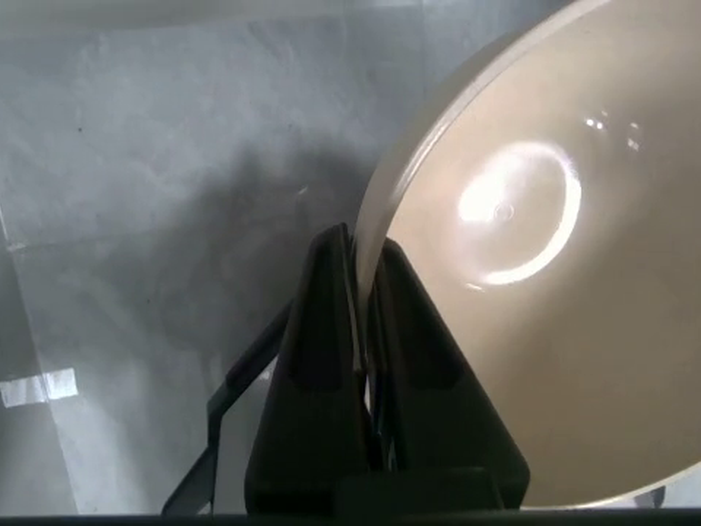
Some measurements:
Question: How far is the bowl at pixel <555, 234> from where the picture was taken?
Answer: 0.188 metres

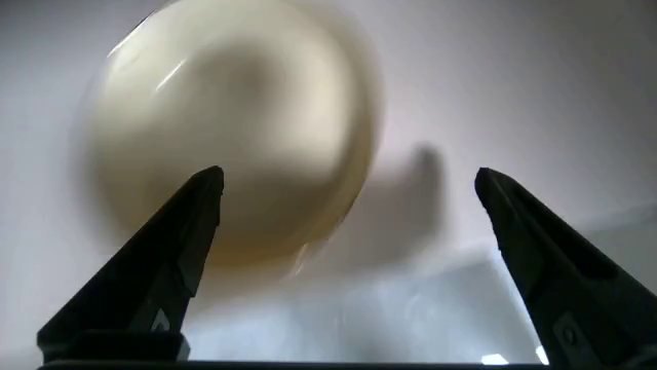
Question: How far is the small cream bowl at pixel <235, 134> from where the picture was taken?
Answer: 0.255 metres

